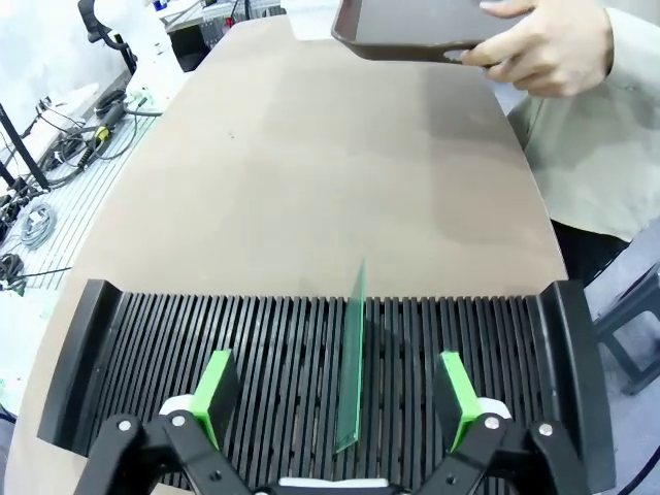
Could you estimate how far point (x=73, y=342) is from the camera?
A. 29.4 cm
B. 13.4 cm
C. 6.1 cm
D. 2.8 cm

A

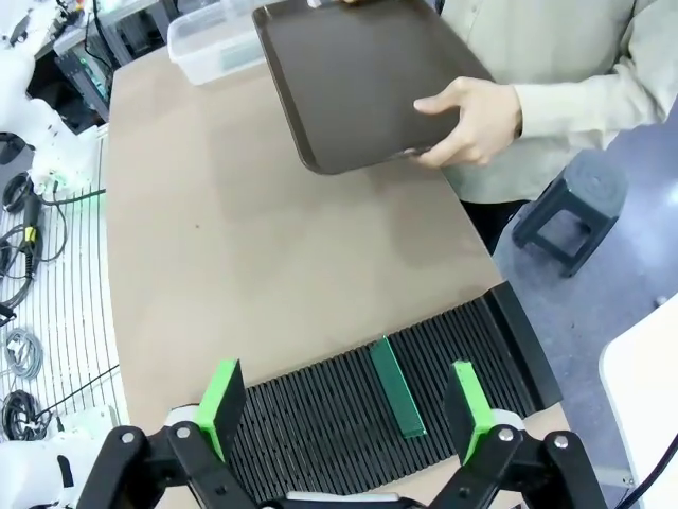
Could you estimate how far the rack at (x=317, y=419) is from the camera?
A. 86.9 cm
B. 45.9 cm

B

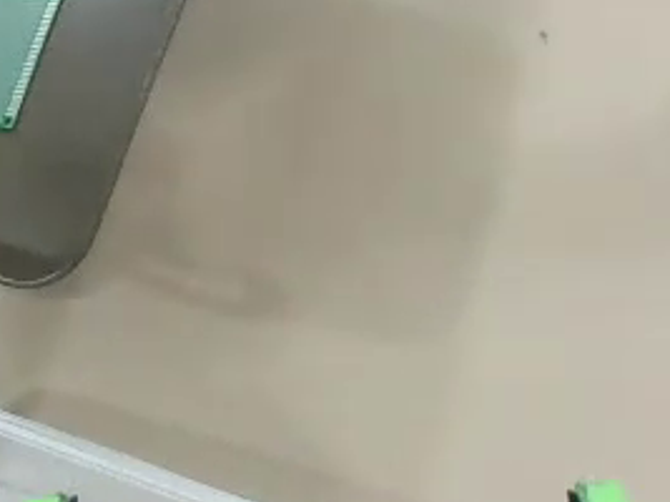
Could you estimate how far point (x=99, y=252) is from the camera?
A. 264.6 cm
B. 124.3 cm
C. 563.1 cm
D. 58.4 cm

D

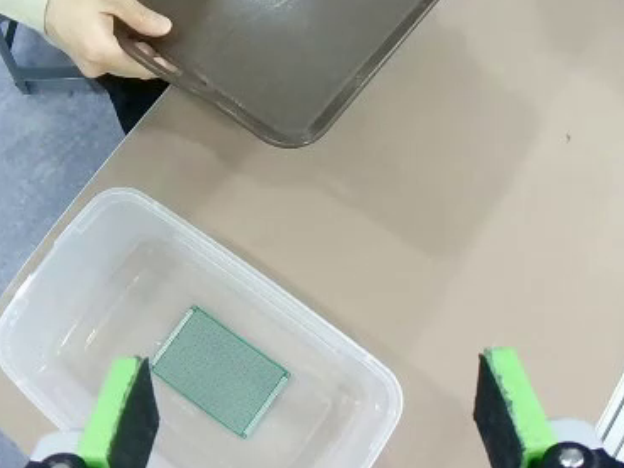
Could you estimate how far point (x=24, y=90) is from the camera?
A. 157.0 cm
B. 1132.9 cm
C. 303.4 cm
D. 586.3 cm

A

